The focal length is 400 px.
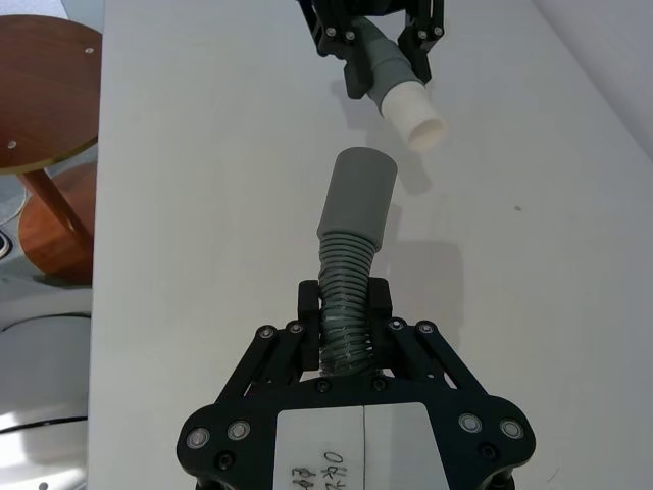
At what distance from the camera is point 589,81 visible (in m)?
0.39

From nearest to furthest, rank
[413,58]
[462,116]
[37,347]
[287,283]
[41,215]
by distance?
[413,58], [287,283], [462,116], [37,347], [41,215]

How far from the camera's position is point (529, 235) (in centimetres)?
32.1

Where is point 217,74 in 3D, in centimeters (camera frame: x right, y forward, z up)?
(-10.8, 38.8, 16.6)

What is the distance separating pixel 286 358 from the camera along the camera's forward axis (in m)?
0.14

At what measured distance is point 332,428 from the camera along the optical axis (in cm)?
10.3

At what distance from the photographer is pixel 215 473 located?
9.9 centimetres

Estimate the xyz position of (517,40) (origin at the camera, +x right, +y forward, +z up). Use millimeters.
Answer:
(198, 415, 214)

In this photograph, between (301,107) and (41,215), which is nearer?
(301,107)

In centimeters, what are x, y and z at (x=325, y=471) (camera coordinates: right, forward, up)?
(-0.1, 9.8, -5.6)

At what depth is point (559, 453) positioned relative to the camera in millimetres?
249

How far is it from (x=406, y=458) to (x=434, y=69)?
0.38m

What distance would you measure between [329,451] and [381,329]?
5.6 cm

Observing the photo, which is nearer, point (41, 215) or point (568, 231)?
point (568, 231)

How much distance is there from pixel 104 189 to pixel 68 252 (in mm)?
876

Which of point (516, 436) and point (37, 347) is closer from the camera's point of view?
point (516, 436)

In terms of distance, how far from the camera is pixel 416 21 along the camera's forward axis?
0.21 metres

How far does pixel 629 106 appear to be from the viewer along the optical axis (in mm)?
376

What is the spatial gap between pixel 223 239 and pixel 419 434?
0.24 meters

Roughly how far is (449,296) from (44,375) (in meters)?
0.64

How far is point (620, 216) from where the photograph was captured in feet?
1.08

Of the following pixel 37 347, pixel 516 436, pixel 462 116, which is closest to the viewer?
pixel 516 436

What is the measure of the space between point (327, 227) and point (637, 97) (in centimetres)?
38.1
